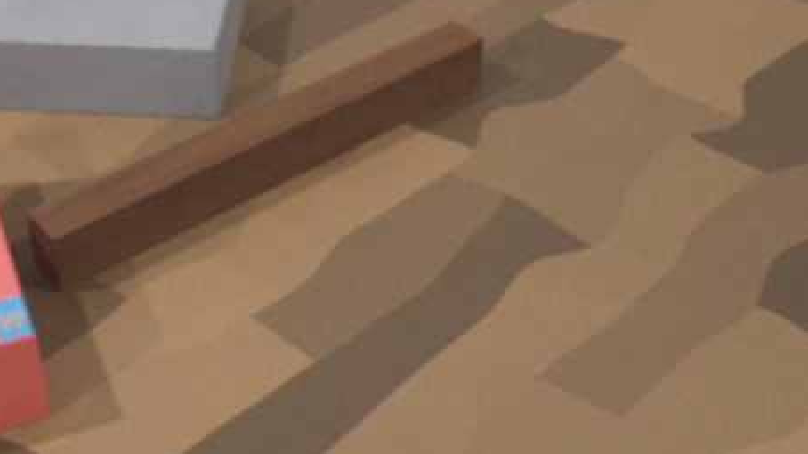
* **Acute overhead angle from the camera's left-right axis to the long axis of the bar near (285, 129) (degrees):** 42°
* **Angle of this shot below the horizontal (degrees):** 40°
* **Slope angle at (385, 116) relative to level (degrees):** 90°
